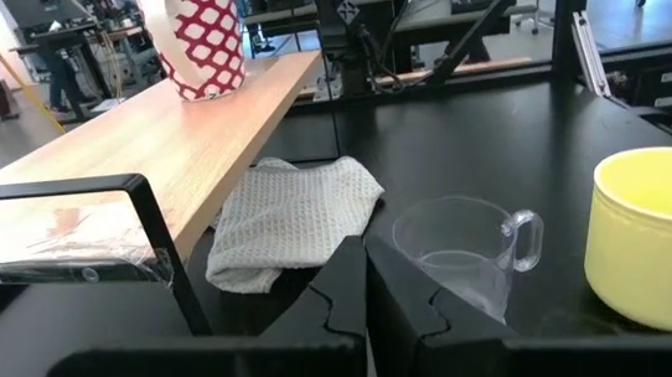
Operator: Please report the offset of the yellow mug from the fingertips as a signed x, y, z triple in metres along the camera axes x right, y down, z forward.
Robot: (0.167, 0.015, 0.106)
